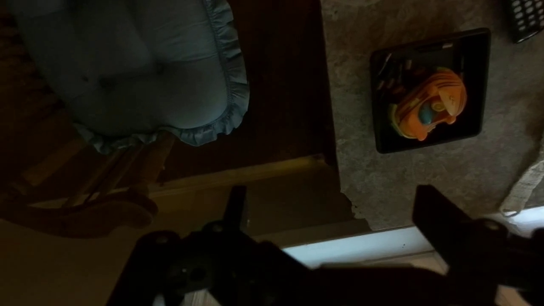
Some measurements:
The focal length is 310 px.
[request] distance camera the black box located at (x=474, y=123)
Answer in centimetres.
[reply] 52.6 cm from the camera.
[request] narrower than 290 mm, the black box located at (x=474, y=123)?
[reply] Yes
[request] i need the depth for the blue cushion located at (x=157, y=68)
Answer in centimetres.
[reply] Estimated at 63.1 cm.
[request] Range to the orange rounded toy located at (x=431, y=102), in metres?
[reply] It's roughly 0.481 m from the lens.
